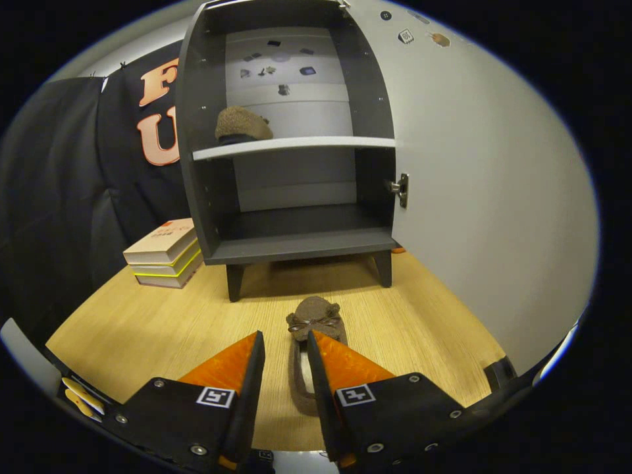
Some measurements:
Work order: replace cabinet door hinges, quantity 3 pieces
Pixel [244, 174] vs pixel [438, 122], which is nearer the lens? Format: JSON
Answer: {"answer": "pixel [438, 122]"}
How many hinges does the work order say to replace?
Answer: The work order says to replace 3 pieces.
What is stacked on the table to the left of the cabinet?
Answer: A stack of books
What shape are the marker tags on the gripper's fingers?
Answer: Square
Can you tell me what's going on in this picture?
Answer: A gripper with black and orange fingers reaches toward a brown slipper-like shoe on a wooden table, in front of an open dark grey cabinet with a white shelf.
